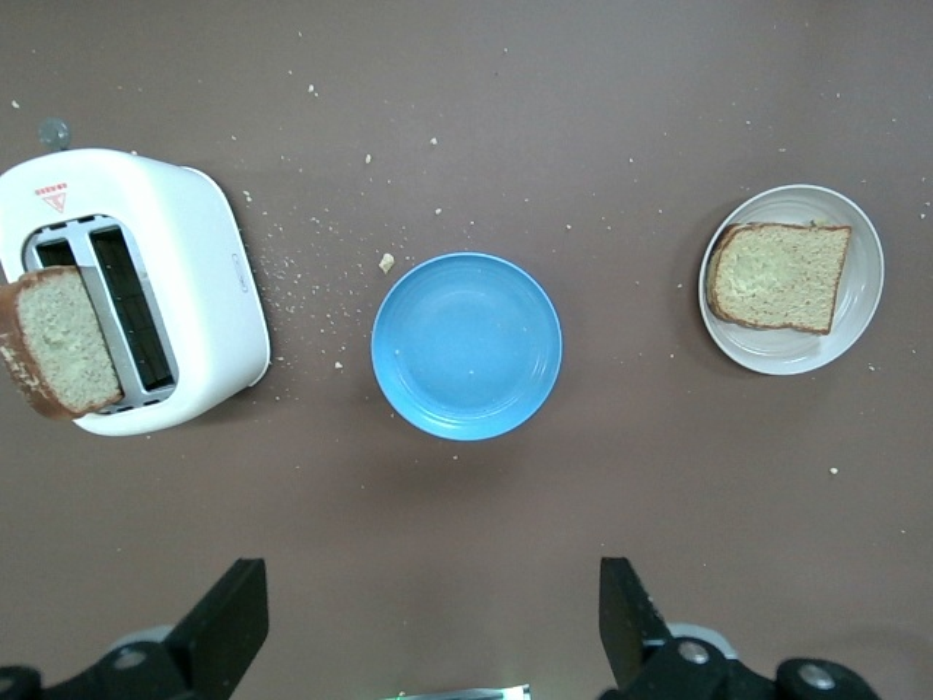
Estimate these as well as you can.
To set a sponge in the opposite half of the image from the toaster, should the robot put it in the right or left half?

right

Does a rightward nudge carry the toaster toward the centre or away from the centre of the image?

toward the centre

